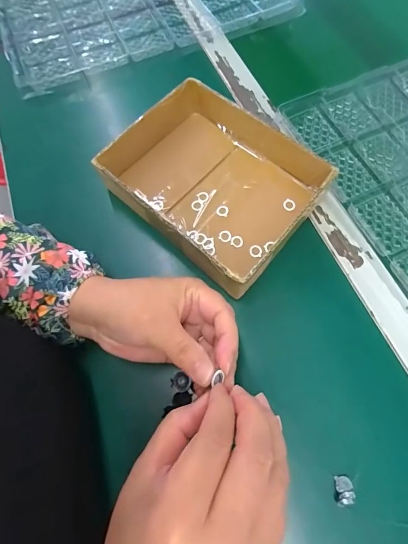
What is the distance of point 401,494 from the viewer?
0.286m

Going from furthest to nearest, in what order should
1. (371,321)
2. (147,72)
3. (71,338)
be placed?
(147,72) > (371,321) > (71,338)

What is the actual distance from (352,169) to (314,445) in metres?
0.284

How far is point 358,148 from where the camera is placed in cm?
38.7

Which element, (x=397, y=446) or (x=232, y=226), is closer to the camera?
(x=397, y=446)

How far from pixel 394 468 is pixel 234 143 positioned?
34.6 cm

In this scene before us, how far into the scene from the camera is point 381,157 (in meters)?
0.385

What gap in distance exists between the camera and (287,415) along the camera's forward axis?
12.62 inches

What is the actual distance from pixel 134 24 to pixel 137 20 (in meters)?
0.011

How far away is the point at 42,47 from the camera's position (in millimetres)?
485

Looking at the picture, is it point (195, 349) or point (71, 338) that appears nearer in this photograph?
point (195, 349)

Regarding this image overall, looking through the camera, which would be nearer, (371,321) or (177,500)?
(177,500)

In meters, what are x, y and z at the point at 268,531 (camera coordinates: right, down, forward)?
(0.031, 0.117, 0.179)

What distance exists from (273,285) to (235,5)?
476mm

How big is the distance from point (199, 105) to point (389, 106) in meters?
0.254

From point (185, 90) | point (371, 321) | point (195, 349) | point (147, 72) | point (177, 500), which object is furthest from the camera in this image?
point (147, 72)

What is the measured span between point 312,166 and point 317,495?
287mm

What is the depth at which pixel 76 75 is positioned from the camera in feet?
1.440

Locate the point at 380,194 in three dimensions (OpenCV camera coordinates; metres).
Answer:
(0.201, -0.090, 0.366)

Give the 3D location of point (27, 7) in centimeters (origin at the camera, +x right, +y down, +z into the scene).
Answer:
(-29.0, -43.6, 51.2)

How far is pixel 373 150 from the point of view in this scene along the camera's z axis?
38.8cm

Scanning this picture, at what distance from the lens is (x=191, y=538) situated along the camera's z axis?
6.53 inches

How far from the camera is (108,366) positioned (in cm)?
34.4
